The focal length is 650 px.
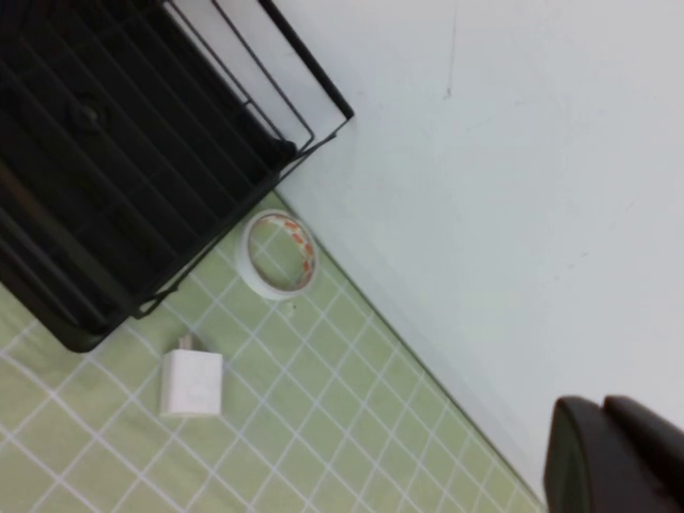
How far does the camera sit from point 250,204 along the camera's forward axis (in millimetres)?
588

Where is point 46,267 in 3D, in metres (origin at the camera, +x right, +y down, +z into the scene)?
(-0.215, -0.002, 0.480)

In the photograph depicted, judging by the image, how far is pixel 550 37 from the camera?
0.464 m

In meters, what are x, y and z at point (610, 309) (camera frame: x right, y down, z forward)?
(0.243, 0.034, 0.585)

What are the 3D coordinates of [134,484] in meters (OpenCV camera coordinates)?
(-0.158, 0.164, 0.501)

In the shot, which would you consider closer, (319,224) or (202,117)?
(202,117)

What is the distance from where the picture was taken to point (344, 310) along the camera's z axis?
683 millimetres

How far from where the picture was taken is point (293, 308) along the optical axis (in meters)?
0.641

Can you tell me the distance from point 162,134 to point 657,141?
1.314 ft

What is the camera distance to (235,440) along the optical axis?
1.849ft

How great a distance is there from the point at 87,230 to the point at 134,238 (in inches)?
1.47

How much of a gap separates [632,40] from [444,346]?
37.7 centimetres

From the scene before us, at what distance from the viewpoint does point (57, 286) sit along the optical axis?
481 millimetres

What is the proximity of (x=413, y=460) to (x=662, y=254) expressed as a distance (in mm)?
322

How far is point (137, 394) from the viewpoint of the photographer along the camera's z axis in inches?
20.51

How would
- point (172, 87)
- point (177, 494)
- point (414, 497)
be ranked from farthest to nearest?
point (414, 497)
point (172, 87)
point (177, 494)

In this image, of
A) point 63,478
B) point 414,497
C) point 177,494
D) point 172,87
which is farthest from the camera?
point 414,497

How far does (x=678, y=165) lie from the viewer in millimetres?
476

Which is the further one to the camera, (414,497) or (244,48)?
(414,497)

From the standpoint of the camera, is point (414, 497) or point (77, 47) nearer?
point (77, 47)

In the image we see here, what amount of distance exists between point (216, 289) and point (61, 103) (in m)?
0.200

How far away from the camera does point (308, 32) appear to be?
559mm

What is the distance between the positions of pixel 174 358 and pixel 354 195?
0.792ft
